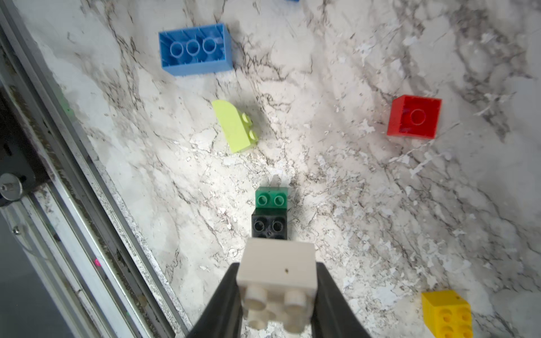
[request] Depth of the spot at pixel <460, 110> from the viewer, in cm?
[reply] 18.0 cm
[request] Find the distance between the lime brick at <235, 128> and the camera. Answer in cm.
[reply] 16.9 cm
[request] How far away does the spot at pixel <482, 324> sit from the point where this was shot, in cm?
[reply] 19.5 cm
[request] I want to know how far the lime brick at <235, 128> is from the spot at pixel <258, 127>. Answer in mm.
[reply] 35 mm
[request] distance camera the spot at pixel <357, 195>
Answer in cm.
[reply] 19.5 cm
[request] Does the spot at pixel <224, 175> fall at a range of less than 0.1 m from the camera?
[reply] No
